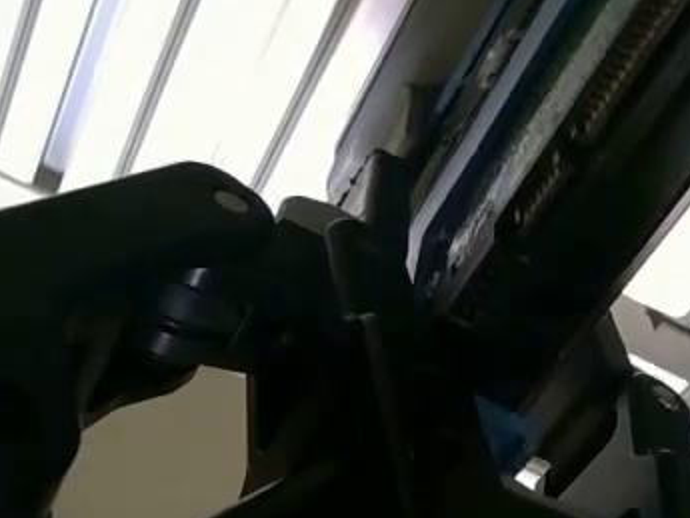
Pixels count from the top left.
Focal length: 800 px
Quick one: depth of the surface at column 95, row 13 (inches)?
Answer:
approx. 9.6 inches
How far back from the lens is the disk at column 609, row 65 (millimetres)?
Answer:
approx. 87 millimetres
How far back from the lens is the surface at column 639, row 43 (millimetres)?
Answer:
approx. 84 millimetres
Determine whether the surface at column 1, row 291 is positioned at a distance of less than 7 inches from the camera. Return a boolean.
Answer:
true
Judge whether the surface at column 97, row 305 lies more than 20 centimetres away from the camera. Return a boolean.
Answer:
false
